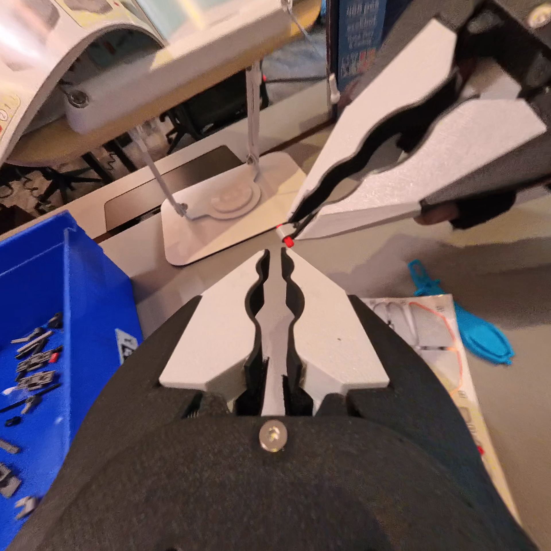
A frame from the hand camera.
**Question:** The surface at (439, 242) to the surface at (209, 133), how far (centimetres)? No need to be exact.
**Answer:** 136

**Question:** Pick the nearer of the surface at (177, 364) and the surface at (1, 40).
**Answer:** surface at (177, 364)

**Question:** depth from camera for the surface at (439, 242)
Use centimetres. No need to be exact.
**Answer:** 24

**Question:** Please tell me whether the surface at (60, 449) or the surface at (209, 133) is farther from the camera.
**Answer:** surface at (209, 133)

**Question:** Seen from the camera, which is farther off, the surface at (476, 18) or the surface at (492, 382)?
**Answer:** surface at (492, 382)

